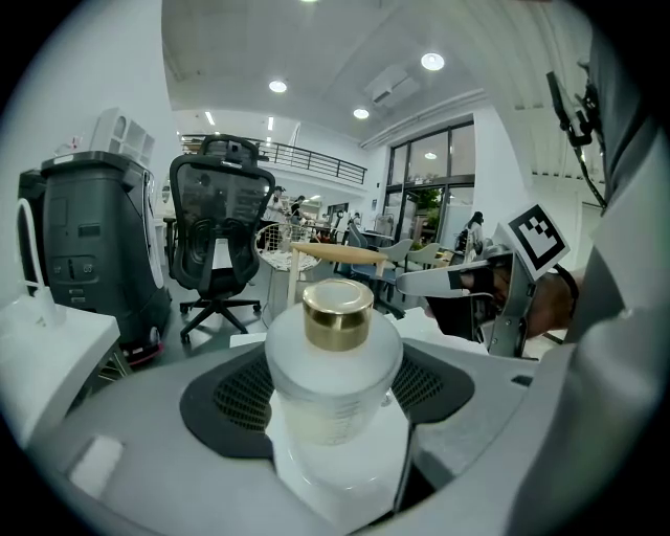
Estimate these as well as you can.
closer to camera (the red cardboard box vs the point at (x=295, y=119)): no red cardboard box visible
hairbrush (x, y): can't see any hairbrush
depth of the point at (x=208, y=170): 0.53 metres
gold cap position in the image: (x=338, y=311)
